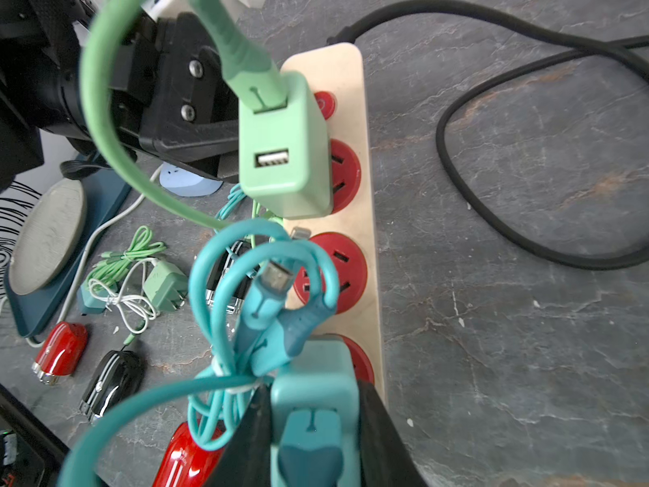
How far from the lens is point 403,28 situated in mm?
314

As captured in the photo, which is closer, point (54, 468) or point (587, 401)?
point (587, 401)

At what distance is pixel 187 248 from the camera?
1.136ft

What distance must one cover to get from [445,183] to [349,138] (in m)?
0.149

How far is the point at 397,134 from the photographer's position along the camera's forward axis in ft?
0.908

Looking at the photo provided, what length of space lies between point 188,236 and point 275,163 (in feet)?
0.998

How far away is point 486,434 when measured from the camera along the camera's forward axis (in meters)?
0.184

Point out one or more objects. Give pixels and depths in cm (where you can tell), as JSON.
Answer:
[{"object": "pale green charger", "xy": [285, 139], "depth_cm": 9.5}, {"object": "teal charger", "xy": [312, 379], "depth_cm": 8.1}, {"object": "green cable", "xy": [102, 105]}]

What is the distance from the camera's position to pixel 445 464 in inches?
7.36

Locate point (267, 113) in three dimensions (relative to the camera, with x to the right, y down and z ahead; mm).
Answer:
(-20, -43, 96)

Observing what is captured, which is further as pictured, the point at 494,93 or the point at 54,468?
the point at 54,468

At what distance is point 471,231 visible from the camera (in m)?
0.224

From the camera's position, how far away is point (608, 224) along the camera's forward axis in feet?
0.631

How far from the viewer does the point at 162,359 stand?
1.012 feet

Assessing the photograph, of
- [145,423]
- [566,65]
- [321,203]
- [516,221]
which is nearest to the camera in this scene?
[321,203]

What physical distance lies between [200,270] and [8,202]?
777 mm

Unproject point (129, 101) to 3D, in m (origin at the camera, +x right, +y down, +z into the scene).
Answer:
(-0.099, -0.067, 0.133)

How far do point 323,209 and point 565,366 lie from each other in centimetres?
18.7
